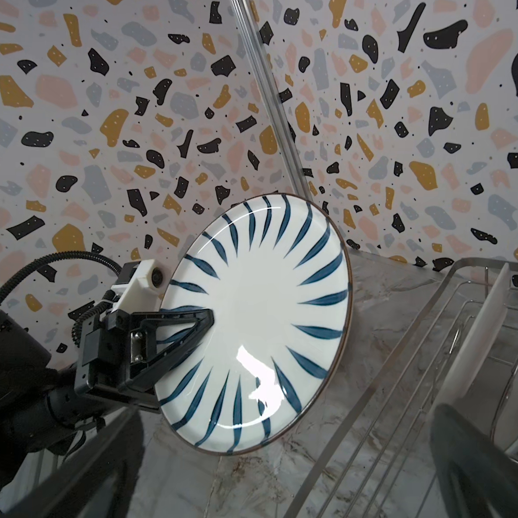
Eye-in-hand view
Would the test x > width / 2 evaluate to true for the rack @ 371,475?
Yes.
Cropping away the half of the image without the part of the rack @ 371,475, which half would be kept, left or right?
Right.
